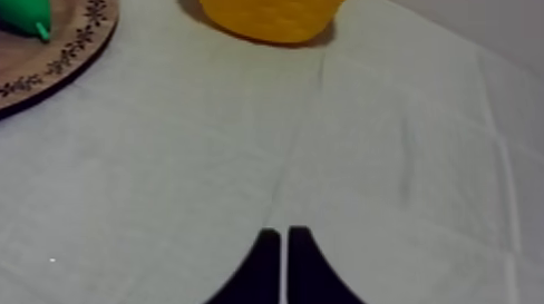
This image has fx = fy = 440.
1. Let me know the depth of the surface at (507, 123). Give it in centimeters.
48.0 centimeters
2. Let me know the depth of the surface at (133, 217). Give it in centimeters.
27.7 centimeters
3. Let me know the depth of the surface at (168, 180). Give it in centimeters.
30.3 centimeters
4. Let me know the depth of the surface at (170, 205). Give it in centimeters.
29.1 centimeters
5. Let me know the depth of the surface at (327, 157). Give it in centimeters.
36.0 centimeters
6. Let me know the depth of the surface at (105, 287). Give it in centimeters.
24.1 centimeters
